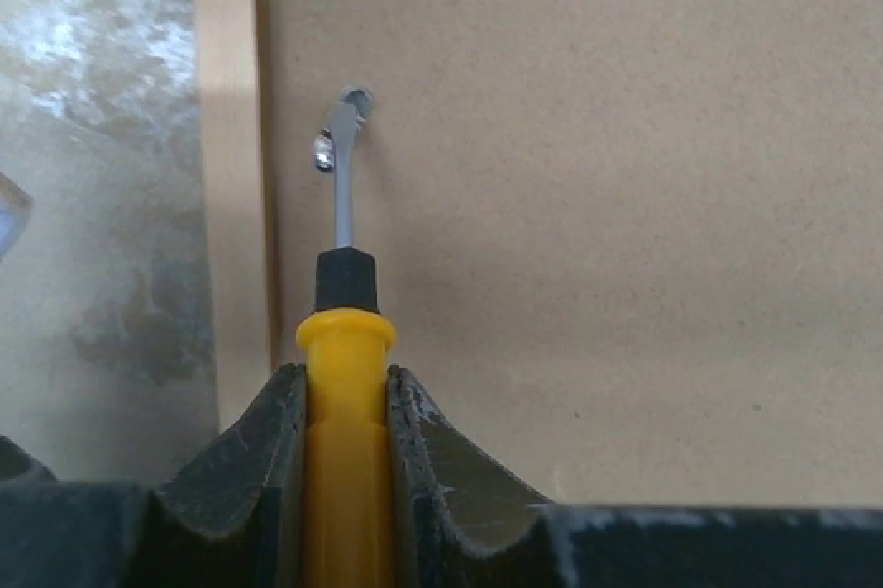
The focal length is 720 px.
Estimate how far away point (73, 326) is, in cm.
21.0
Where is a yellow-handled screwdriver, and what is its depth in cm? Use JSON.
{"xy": [344, 332], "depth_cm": 13.1}
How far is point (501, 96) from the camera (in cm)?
17.3
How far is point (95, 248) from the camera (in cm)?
20.3
